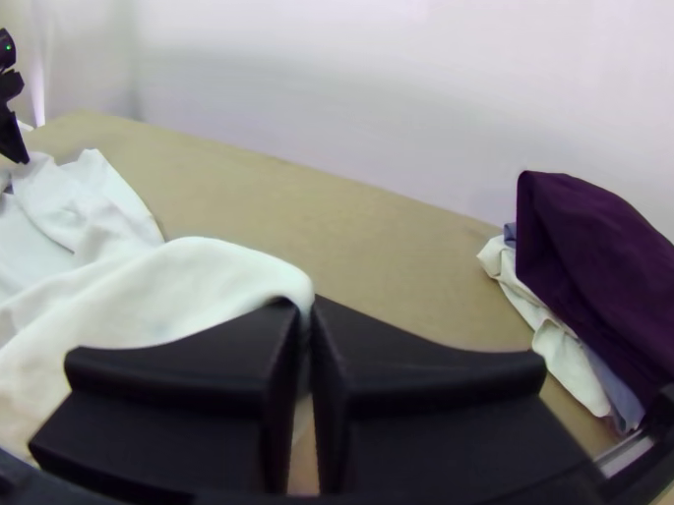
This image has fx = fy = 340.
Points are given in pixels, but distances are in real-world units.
Pixel x=249, y=77 and pixel x=158, y=47 sit about 24.7 cm from each other.
Comparing pixel x=249, y=77 with pixel x=396, y=480, the nearer to the camera is pixel x=396, y=480.
From the viewpoint of this photo, pixel x=345, y=194 is 44.5 cm away.
The camera depth at pixel x=197, y=89 is 57.5 cm.
